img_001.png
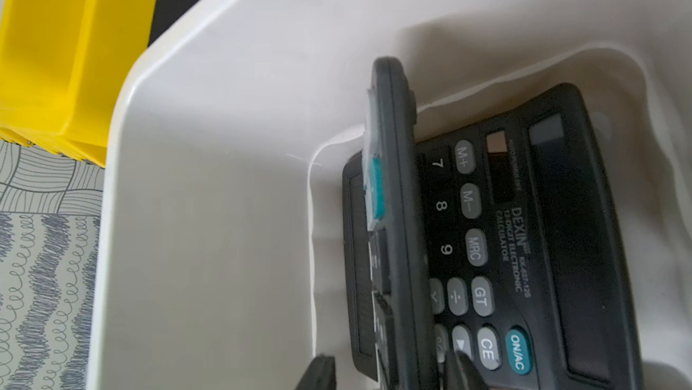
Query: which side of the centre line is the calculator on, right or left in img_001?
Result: Right.
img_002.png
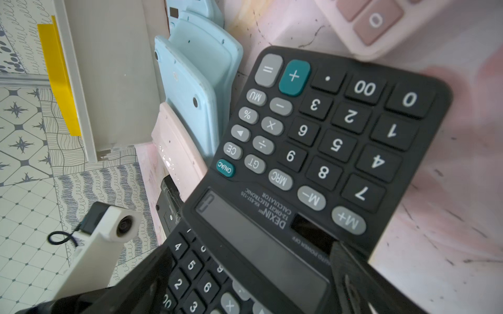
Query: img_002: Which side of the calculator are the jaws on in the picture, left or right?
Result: Left.
